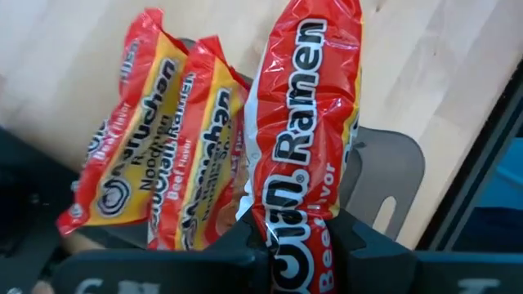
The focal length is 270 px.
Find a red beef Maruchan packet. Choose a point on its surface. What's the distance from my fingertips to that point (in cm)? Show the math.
Where the fingertips would meet: pixel (288, 196), depth: about 11.0 cm
Red beef Maruchan packet: pixel (304, 130), depth: about 7.5 cm
Ahead = object depth - fingertip depth = 7.5 - 11.0 = -3.5 cm
Right of the fingertips: about 0.1 cm
Down from the fingertips: about -2.5 cm
Total distance = sqrt(ahead^2 + right^2 + down^2) = sqrt((-3.5)^2 + 0.1^2 + (-2.5)^2) = 4.3 cm
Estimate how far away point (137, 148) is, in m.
0.149
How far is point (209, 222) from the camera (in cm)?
15.6
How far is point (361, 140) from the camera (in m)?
0.252
